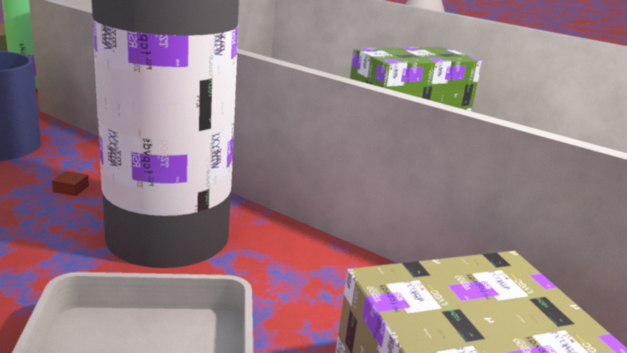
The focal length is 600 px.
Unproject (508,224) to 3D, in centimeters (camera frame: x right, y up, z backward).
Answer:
(12.3, -3.0, -37.5)

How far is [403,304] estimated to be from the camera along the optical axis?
28.9 centimetres

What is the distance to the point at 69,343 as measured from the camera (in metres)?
0.320

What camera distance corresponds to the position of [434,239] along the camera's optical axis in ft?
1.340

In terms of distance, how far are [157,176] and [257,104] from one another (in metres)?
0.122

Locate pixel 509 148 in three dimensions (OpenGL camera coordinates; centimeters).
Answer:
(11.8, 1.7, -36.0)

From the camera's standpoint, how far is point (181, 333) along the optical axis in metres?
0.336

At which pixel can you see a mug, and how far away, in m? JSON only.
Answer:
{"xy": [17, 106], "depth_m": 0.513}

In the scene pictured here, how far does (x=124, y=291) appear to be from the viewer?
1.136 feet

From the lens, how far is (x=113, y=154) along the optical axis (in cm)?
37.1

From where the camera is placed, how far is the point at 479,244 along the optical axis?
390 mm

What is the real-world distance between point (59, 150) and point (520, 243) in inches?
16.20

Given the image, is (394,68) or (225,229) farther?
(394,68)

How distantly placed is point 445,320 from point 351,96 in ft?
0.602

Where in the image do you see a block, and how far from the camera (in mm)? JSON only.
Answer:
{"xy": [70, 183], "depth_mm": 473}

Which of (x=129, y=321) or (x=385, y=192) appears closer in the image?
(x=129, y=321)

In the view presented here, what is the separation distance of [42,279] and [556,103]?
591 mm

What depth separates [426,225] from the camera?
0.409 m

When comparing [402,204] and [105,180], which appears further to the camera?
[402,204]
